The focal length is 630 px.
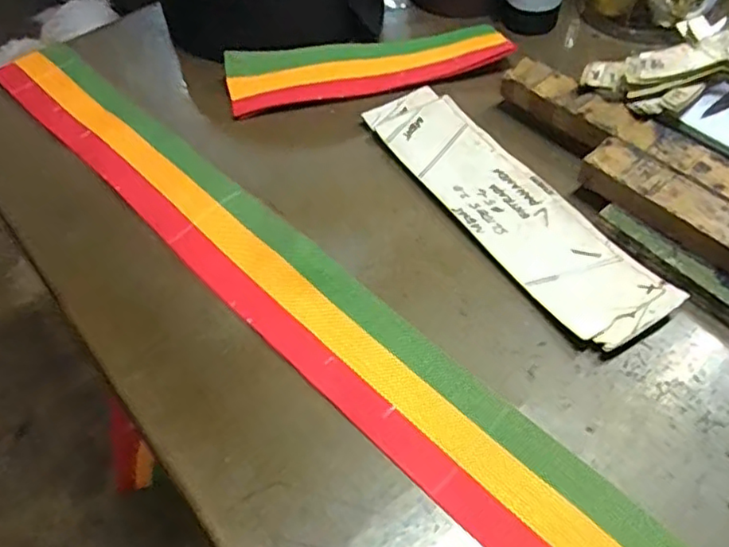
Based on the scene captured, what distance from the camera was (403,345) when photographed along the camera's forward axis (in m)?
0.437

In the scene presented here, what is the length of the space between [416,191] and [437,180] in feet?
0.063

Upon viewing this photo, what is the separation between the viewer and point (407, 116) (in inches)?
22.25

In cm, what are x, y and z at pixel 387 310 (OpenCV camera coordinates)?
(1.7, 2.7, 45.8)

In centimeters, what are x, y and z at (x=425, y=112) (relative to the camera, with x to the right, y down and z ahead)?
(5.5, -14.6, 56.9)

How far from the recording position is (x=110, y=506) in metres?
1.118

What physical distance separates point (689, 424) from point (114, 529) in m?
1.020

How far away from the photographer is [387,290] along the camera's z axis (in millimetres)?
464

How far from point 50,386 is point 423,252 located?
1.048m

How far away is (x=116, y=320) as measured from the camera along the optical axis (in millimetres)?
440

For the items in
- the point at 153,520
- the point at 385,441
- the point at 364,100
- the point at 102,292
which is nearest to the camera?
the point at 385,441

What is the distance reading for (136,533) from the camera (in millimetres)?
1095

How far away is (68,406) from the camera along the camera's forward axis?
1214 mm

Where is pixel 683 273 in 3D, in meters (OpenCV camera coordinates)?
(0.224, 0.000, 0.440)

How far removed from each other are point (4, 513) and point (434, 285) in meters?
1.020

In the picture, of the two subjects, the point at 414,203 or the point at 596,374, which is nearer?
the point at 596,374

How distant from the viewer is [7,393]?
1249mm

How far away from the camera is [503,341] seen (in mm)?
431

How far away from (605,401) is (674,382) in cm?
4.9

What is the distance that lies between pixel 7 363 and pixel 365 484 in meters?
1.189

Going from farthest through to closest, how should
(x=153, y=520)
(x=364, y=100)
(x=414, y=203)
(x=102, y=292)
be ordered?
(x=153, y=520) → (x=364, y=100) → (x=414, y=203) → (x=102, y=292)

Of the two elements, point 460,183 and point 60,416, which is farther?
point 60,416

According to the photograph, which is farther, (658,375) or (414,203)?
(414,203)
